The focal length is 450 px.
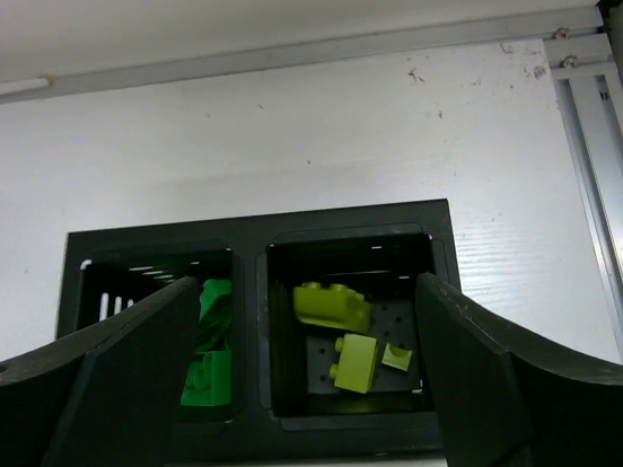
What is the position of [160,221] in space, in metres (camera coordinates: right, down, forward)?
(-0.122, -0.010, 0.364)

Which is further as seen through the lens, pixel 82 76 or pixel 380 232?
pixel 82 76

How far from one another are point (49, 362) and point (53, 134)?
386 millimetres

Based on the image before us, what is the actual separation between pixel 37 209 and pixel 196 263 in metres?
0.236

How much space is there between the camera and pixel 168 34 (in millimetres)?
395

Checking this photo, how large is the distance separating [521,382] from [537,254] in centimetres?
28.1

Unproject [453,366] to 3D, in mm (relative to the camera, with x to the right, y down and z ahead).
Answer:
(34, 32, 108)

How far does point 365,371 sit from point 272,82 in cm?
25.2

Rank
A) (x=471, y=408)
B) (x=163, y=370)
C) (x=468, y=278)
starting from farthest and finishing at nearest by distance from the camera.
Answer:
(x=468, y=278) → (x=163, y=370) → (x=471, y=408)

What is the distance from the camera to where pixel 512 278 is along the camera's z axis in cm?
31.6

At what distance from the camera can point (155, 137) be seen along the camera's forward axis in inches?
15.20

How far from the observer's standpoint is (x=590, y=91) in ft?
1.192

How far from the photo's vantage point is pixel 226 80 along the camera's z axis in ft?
1.287

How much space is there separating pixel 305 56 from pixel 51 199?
25.2 centimetres

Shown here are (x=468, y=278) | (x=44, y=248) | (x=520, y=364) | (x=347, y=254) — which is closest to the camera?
(x=520, y=364)

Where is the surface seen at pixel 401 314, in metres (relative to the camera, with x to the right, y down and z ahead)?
(0.059, 0.053, 0.294)

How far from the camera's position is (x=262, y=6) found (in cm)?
36.9

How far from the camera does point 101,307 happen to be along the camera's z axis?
0.227 metres

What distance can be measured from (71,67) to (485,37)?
384mm

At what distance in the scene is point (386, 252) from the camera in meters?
0.227

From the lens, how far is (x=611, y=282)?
31.9cm

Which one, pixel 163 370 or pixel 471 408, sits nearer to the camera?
pixel 471 408

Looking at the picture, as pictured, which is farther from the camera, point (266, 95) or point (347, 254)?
point (266, 95)
